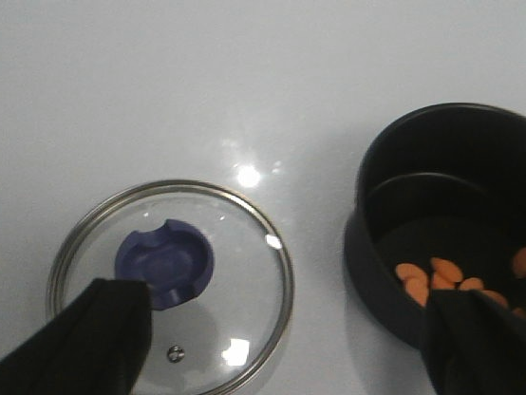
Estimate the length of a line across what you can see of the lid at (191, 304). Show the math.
Physical span ≈ 17.4 cm
Opposite edges: (103, 202), (252, 375)
Span in the image = √((252 − 103)² + (375 − 202)²) = 228 px
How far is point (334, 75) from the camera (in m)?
0.446
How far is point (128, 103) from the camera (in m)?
0.414
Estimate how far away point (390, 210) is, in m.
0.386
